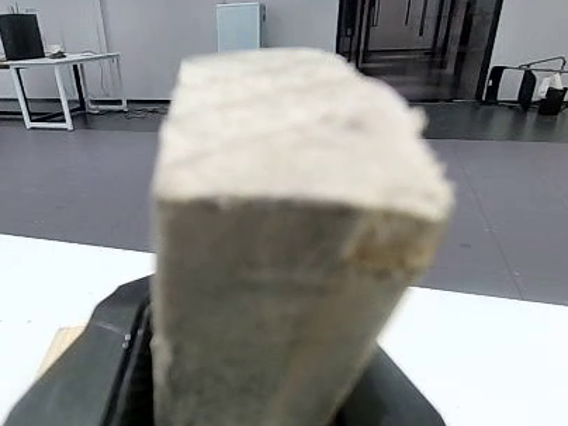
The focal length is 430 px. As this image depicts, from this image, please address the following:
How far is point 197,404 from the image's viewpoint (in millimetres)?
55

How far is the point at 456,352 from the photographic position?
29.8 centimetres

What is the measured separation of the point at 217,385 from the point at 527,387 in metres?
0.286

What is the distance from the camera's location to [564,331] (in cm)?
32.2

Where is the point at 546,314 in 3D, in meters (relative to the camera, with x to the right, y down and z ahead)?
(0.194, 0.077, 0.339)

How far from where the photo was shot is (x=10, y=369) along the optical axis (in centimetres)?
26.4

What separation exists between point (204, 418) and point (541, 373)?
29.9 centimetres

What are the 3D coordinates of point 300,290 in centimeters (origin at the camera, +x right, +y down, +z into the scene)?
(0.2, 0.9, 4.8)

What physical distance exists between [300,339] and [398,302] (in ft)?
0.041

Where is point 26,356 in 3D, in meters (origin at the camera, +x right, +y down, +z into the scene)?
(-0.182, 0.101, 0.276)

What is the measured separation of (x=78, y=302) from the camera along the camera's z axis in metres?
0.331

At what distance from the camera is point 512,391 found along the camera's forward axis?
0.271 m

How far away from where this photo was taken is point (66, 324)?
1.003ft

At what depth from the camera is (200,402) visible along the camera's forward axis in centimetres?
5.5

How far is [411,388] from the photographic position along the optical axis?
0.064m

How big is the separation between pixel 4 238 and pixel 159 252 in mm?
475
